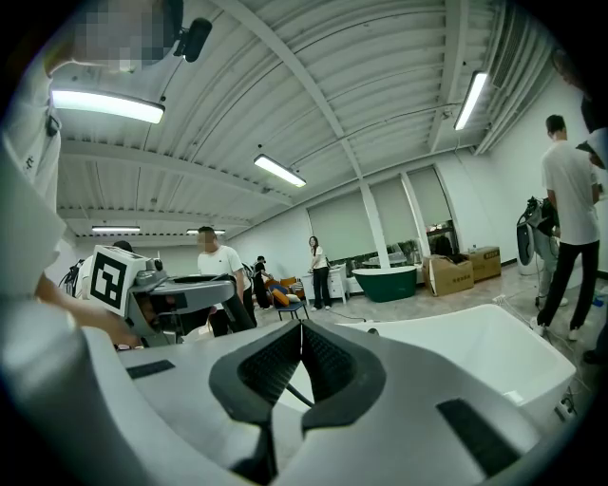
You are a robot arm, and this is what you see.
Operator: Say which is nearer to the lens: the spot at pixel (279, 195) or the spot at pixel (408, 280).
Robot: the spot at pixel (408, 280)
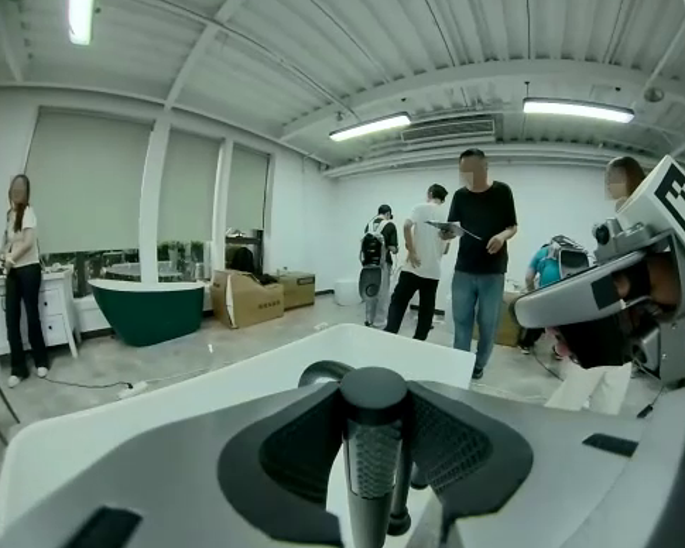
Operator: Say which is nearer to the lens: the spot at pixel (181, 257) or the spot at pixel (441, 93).
Robot: the spot at pixel (441, 93)
